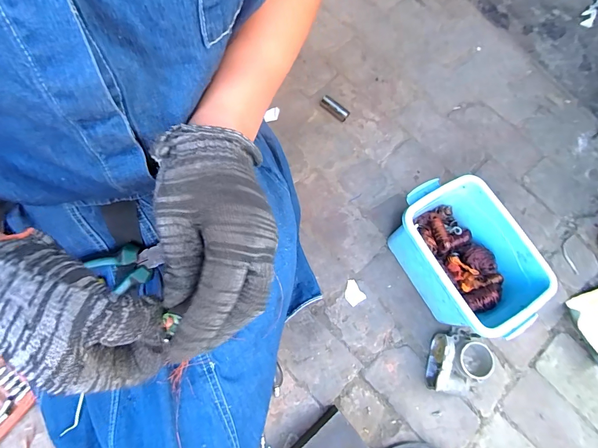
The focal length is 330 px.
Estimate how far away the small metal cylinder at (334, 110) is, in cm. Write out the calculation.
Edges: (321, 98), (347, 118)
True span ~ 7.9 cm
Span in the image = sqrt((347 - 321)**2 + (118 - 98)**2) = 33 px
Depth = focal length * true span / span in the image = 330 * 7.9 / 33 = 79.0 cm
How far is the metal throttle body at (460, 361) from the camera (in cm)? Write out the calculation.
Edges: (426, 364), (495, 364)
True span ~ 13.4 cm
Span in the image = 495 - 426 = 69 px
Depth = focal length * true span / span in the image = 330 * 13.4 / 69 = 64.1 cm
